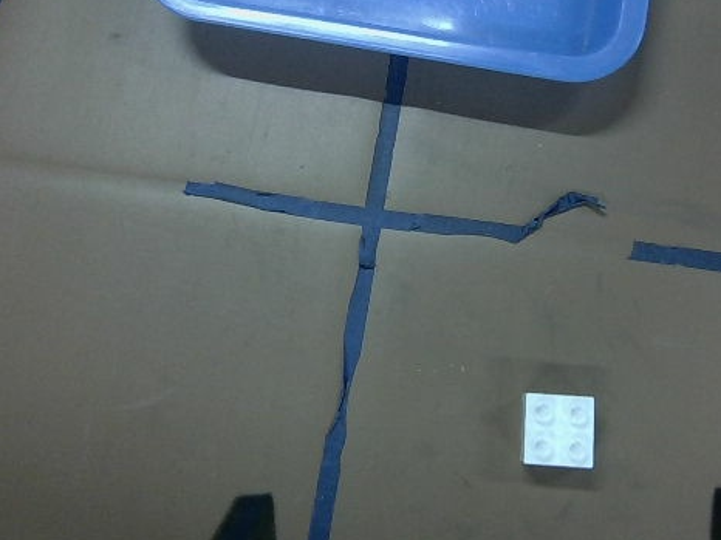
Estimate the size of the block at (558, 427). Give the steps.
Physical size ≈ 3.2 cm
Opposite edges: (557, 466), (559, 394)
Apparent size = √((559 − 557)² + (466 − 394)²) = 72 px
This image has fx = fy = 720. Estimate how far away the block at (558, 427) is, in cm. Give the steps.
Depth = focal length × physical size / apparent size = 720 × 3.2 / 72 = 32.0 cm
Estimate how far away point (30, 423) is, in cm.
35.7
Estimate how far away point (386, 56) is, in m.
0.40
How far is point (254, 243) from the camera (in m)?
0.37
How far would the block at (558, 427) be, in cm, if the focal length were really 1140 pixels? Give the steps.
Depth = focal length × physical size / apparent size = 1140 × 3.2 / 72 = 50.7 cm
